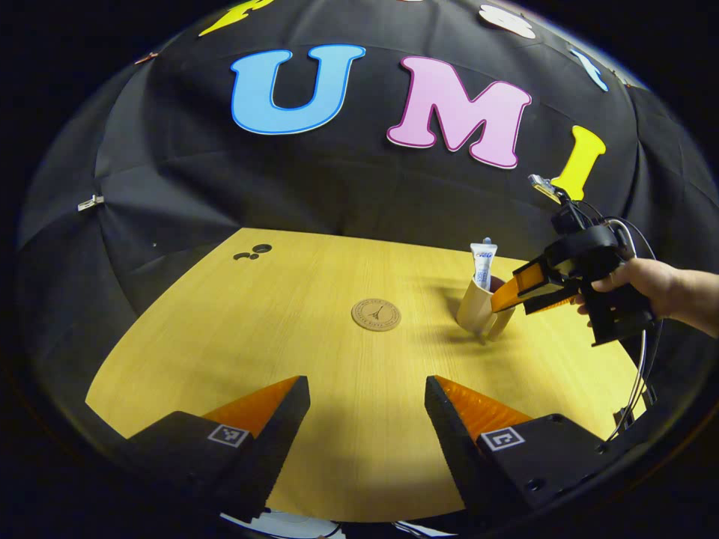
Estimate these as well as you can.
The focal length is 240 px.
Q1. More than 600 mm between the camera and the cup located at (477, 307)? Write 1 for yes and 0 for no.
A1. 0

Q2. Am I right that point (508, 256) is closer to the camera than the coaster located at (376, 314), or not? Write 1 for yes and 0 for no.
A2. 0

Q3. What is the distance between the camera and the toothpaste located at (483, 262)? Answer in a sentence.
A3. From the viewpoint of this photo, the toothpaste located at (483, 262) is 390 mm away.

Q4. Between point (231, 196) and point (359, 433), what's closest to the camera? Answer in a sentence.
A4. Measured from the camera, the closer of point (231, 196) and point (359, 433) is point (359, 433).

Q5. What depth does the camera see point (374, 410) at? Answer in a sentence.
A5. The camera sees point (374, 410) at a depth of 256 mm.

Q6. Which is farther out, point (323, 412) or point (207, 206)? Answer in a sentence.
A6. Comparing how far point (323, 412) and point (207, 206) are from the camera, the farther is point (207, 206).

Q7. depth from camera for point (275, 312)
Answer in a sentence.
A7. From where the picture was taken, point (275, 312) is about 405 mm away.

